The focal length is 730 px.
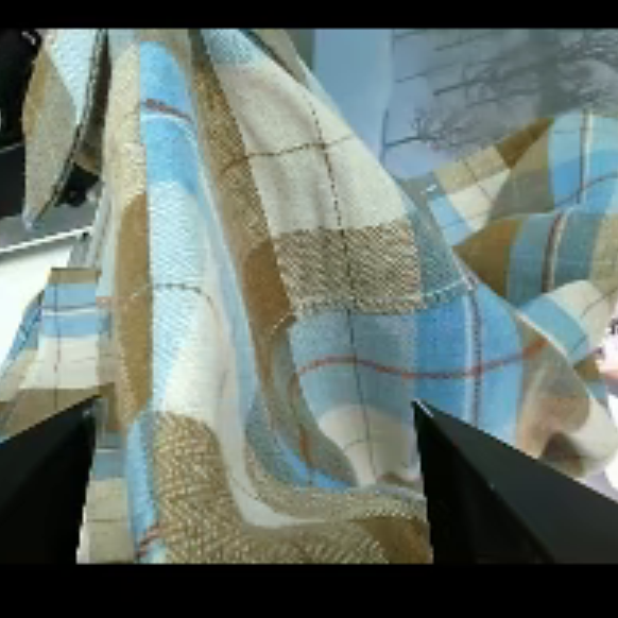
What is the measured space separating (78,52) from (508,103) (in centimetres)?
40.6

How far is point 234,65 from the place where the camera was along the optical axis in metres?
0.239

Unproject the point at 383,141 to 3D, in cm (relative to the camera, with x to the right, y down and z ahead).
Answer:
(5.8, -13.1, 58.6)

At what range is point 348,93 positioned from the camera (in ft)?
2.095

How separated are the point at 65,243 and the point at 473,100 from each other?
14.53 inches

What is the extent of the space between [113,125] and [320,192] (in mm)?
87

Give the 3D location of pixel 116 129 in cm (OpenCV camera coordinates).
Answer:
(-4.9, -4.6, 18.6)

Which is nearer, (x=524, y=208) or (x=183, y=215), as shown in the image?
(x=183, y=215)

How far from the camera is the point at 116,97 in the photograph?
0.194 metres

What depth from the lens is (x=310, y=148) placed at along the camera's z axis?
0.254 m

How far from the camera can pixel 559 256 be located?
44.2 centimetres

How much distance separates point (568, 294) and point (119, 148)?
30.5 cm

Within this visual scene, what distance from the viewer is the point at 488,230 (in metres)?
0.475

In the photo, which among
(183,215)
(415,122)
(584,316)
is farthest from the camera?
(415,122)

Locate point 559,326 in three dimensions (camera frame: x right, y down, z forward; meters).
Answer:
(0.135, 0.010, 0.407)

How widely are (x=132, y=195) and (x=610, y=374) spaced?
0.318 metres

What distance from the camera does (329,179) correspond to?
0.258 metres

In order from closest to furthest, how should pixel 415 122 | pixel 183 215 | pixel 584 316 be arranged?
1. pixel 183 215
2. pixel 584 316
3. pixel 415 122

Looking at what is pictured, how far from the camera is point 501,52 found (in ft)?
2.004

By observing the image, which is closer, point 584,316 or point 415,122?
point 584,316

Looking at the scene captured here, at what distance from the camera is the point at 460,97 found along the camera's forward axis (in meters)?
0.594

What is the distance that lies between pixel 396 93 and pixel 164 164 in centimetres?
48.1
